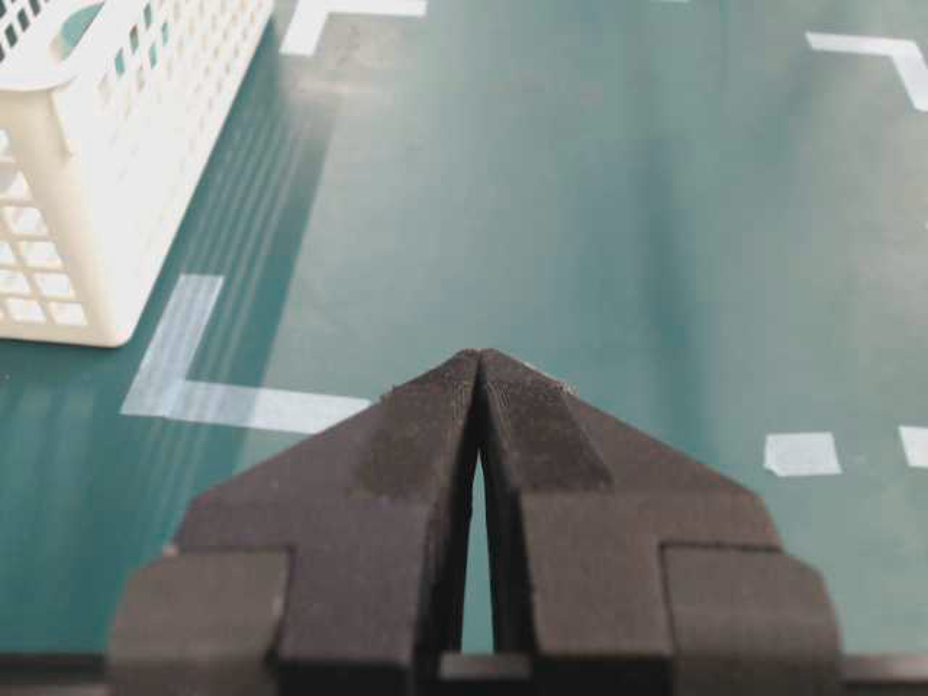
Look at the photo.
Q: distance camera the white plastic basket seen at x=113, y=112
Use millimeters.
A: 298
